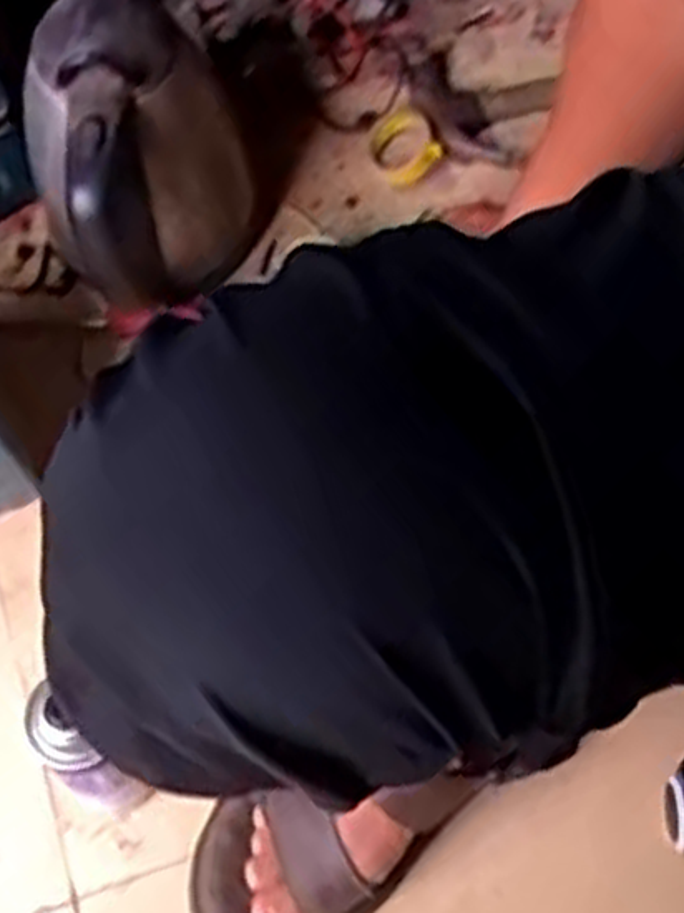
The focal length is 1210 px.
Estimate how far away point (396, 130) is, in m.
0.961
